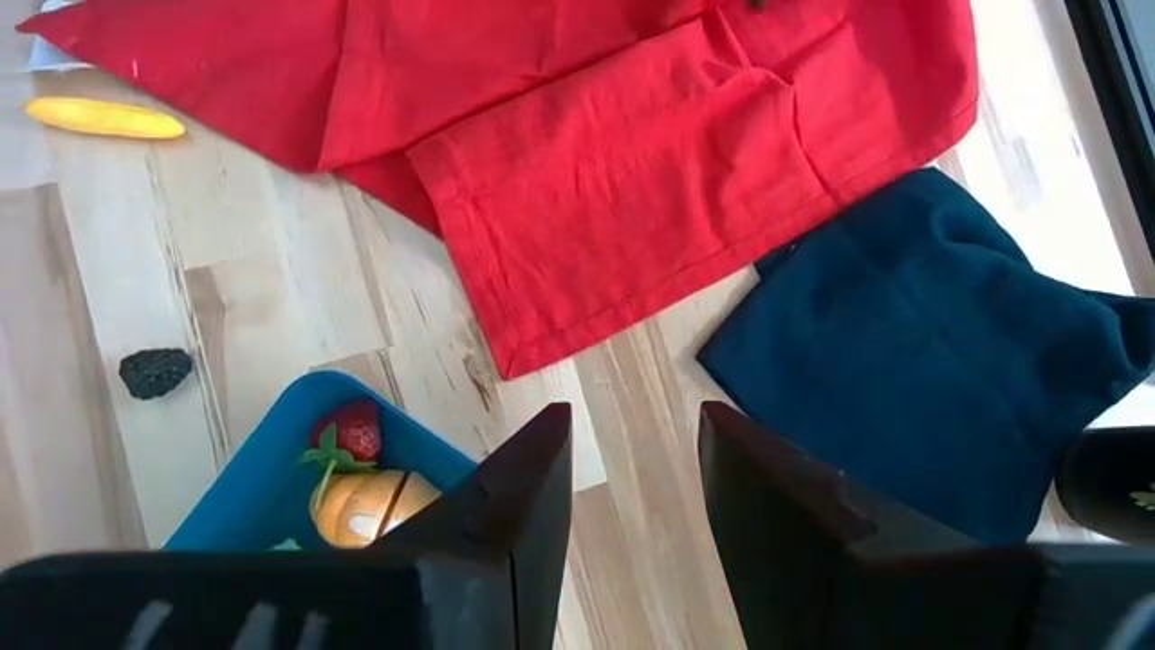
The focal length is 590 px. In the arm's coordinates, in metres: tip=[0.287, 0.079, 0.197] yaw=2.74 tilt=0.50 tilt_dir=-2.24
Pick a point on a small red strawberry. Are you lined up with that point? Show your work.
Small red strawberry: pixel (356, 434)
Spot straight below the gripper: (553, 408)
Gap right in the image ≈ -0.093 m
Gap up in the image ≈ -0.011 m
Image right, in the arm's axes = (cos(yaw), sin(yaw)) = (cos(2.74), sin(2.74)) = (-0.920, 0.391)
Image up, in the arm's axes = (-sin(yaw), cos(yaw)) = (-0.391, -0.920)
Move = gap right × image right + gap up × image up = -0.093 × (-0.920, 0.391) + (-0.011) × (-0.391, -0.920) = (0.090, -0.026) m
Target = tip + move = (0.287, 0.079) + (0.090, -0.026) = (0.377, 0.053) m
Length of the move = √(0.090² + (-0.026)²) = 0.094 m
Lined up (within 0.02 m)? 0.094 ≥ 0.02, so no
